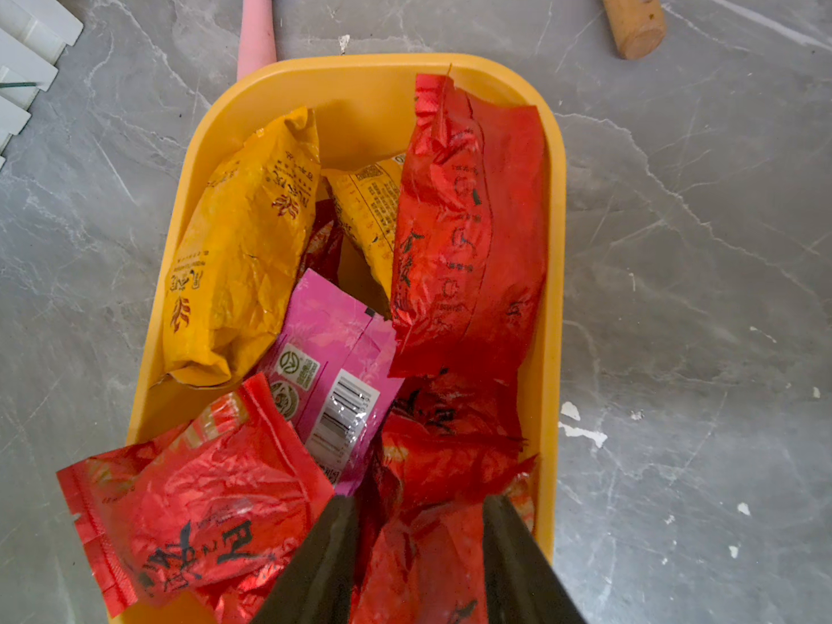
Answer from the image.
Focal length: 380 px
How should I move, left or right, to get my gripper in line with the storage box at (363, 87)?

Left.

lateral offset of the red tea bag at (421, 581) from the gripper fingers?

2 mm right.

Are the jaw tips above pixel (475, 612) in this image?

Yes.

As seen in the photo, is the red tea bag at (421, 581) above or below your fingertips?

Below.

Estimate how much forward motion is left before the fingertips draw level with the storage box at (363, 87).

Roughly 133 mm.

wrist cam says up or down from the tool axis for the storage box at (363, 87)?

Up.

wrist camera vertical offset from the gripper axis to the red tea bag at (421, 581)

21 mm down.

